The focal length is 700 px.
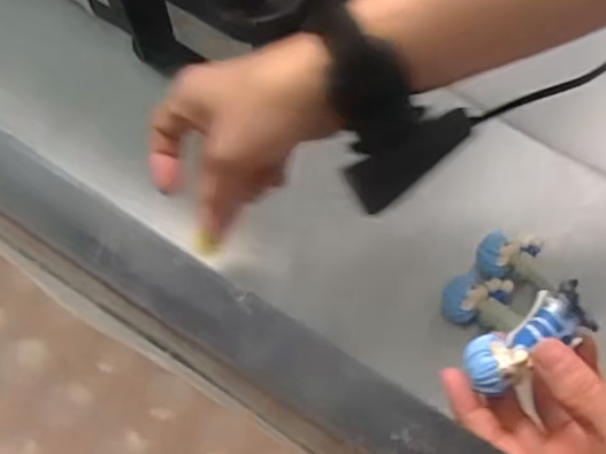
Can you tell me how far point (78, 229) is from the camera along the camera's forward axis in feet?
0.724

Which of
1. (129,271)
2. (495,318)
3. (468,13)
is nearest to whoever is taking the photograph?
(129,271)

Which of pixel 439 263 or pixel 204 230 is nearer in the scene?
pixel 204 230

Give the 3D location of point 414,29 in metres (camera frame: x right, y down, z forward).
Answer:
(0.050, -0.088, 0.308)

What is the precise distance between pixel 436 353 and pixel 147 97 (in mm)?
269

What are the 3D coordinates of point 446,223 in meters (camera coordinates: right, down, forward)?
(0.094, -0.002, 0.449)

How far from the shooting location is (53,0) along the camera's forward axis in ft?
1.834

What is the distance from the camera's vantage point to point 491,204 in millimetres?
449

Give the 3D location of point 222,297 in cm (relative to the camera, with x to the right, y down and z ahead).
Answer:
(-2.3, 2.0, 20.8)

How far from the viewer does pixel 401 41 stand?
310mm

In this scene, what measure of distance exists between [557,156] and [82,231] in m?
0.346

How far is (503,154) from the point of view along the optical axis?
0.462 meters

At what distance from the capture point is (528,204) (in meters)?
0.450

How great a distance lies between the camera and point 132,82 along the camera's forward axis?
521 millimetres

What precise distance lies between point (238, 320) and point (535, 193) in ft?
1.009

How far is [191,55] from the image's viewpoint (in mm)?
488

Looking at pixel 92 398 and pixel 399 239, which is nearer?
pixel 92 398

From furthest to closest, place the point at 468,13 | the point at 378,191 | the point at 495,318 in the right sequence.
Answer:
the point at 495,318 → the point at 378,191 → the point at 468,13

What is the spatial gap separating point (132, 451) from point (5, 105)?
11.33 inches

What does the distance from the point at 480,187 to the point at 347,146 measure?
0.134m

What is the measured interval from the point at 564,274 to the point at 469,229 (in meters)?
0.067

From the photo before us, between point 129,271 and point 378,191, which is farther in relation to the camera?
point 378,191

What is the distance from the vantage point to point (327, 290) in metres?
0.443
